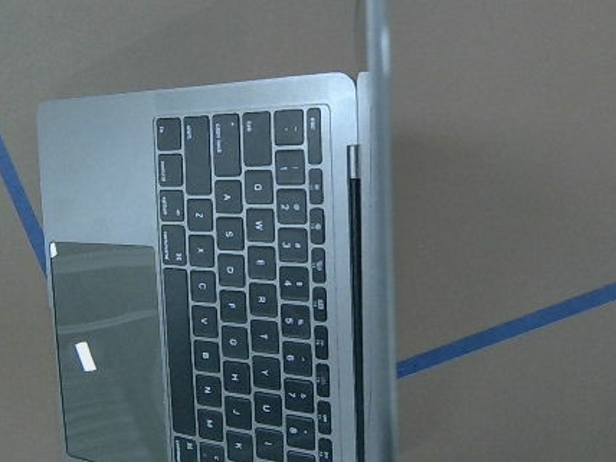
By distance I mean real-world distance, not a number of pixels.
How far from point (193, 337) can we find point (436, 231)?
163 mm

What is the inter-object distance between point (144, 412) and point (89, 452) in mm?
47

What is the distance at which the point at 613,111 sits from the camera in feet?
1.229

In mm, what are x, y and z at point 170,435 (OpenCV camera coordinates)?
(-65, 96, 319)

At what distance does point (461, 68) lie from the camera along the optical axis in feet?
1.252

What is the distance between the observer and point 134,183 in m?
0.314

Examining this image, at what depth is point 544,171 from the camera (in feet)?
1.257

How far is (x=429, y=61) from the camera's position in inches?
15.08

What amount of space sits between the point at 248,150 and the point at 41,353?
232 mm

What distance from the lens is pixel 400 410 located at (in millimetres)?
412

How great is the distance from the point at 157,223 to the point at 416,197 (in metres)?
0.158

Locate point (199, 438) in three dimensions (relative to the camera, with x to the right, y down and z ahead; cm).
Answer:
(-5.0, 9.5, 31.1)

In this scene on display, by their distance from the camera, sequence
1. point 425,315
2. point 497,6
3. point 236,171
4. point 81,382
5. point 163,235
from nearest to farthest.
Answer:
point 236,171 → point 163,235 → point 81,382 → point 497,6 → point 425,315

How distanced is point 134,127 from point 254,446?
0.505 ft

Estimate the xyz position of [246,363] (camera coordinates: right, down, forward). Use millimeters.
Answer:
(-27, 58, 293)

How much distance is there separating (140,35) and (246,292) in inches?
7.68

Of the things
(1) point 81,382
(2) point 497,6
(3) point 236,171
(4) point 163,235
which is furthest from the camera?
(2) point 497,6

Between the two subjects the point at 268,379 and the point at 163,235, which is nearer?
the point at 268,379

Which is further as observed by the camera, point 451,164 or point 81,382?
point 451,164

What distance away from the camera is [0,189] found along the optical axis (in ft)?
1.377

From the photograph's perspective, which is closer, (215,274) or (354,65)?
(215,274)

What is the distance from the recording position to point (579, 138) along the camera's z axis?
0.379 meters

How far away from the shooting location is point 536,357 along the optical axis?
398 mm
